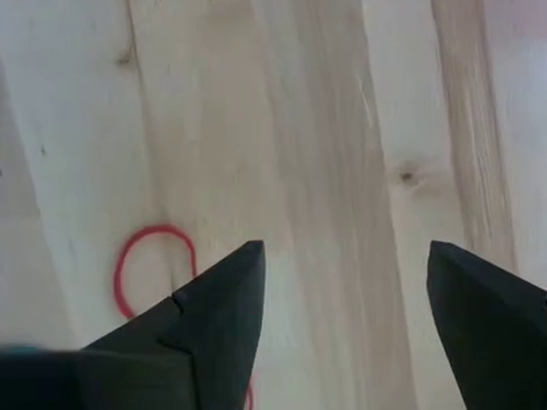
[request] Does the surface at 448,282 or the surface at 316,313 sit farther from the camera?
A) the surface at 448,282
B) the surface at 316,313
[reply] B
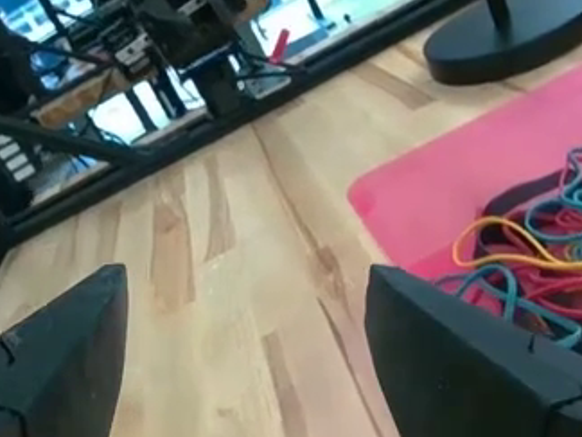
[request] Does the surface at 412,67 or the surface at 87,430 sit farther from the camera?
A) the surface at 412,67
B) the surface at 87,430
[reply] A
